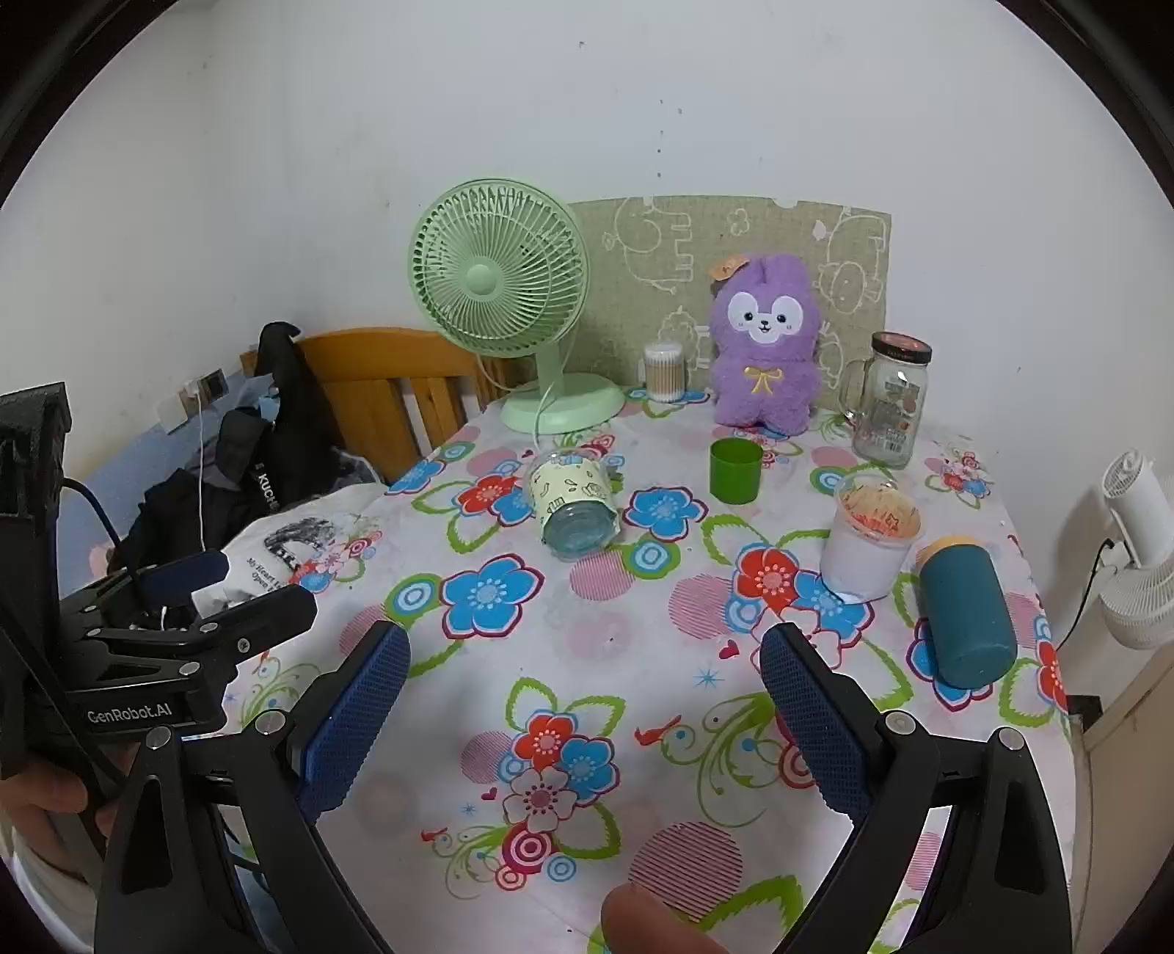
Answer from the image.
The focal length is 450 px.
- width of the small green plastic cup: 0.05 m.
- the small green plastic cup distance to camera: 0.39 m.
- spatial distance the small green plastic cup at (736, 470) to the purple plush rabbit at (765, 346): 0.18 m.
